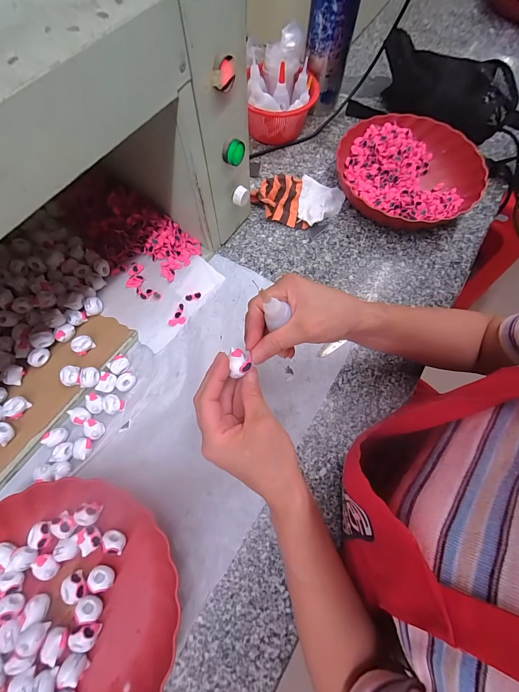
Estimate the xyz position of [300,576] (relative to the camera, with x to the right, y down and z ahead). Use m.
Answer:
(0.032, 0.183, 0.233)

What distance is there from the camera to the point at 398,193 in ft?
1.655

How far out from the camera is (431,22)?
0.760m

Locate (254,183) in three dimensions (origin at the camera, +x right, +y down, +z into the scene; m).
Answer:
(-0.009, -0.302, 0.543)

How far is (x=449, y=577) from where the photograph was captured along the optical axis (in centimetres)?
16.4

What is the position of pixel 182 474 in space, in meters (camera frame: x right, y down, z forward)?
(-0.094, 0.156, 0.357)

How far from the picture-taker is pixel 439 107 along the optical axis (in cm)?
56.4

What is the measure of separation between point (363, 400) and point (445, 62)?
66.1 cm

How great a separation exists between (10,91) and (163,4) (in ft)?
0.434

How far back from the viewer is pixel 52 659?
0.941ft

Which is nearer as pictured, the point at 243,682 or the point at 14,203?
the point at 14,203

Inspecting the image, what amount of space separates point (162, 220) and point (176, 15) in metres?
0.249

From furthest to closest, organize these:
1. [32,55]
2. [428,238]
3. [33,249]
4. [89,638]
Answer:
[428,238], [33,249], [89,638], [32,55]

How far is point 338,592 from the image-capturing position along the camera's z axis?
25.0 cm

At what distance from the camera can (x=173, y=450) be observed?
365mm

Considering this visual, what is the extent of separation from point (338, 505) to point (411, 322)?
0.232 meters

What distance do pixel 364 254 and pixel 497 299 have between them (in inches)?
43.66

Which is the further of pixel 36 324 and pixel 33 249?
pixel 33 249

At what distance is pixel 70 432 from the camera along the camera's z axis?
37.7 centimetres

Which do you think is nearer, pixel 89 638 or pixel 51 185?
pixel 51 185

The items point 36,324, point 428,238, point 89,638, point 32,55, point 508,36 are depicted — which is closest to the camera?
point 32,55

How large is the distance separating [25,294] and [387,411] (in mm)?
516

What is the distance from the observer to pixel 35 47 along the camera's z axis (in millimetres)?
185
